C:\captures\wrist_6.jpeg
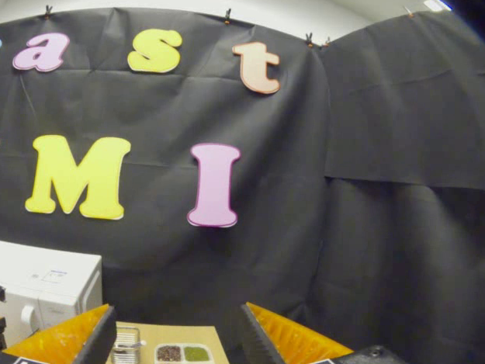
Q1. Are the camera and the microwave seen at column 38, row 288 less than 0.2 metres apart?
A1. No.

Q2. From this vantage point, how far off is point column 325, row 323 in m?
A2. 0.778 metres.

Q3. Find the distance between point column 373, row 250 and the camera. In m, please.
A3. 0.714 metres.

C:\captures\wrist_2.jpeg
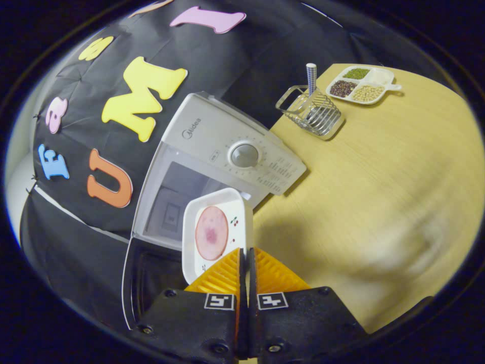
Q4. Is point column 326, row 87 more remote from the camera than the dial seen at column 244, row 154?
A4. Yes.

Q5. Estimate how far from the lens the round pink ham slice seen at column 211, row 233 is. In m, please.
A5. 0.201 metres.

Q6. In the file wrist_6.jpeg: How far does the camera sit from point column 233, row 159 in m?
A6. 0.856 metres.

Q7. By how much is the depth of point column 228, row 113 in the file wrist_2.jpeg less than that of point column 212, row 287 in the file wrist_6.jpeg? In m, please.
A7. 0.610 metres.

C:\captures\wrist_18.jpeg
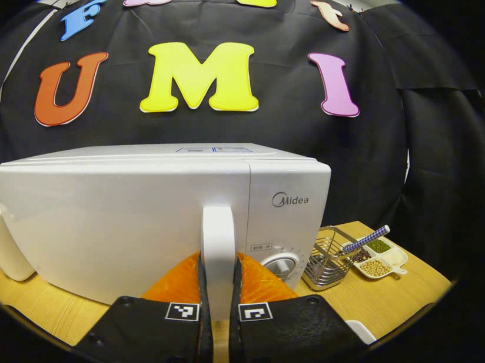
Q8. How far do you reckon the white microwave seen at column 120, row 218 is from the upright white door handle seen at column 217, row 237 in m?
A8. 0.073 metres.

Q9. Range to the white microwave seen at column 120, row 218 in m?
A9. 0.114 metres.

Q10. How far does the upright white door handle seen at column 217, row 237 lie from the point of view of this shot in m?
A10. 0.113 metres.

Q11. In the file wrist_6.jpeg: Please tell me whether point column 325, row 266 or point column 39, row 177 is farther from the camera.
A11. Point column 325, row 266.

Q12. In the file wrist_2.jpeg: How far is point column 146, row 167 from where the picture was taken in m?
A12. 0.605 metres.

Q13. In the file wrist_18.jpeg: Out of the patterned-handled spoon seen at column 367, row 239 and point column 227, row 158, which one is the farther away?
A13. The patterned-handled spoon seen at column 367, row 239.

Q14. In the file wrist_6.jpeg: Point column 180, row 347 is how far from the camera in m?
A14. 0.514 metres.

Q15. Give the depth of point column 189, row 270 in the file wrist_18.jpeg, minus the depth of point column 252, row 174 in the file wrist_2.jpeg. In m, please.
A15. -0.152 metres.

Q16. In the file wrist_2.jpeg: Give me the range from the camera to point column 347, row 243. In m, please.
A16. 0.165 metres.

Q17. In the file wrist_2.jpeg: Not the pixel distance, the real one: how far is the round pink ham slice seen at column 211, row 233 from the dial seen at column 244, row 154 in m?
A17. 0.129 metres.

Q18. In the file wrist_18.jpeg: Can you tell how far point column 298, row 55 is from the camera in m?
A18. 0.478 metres.

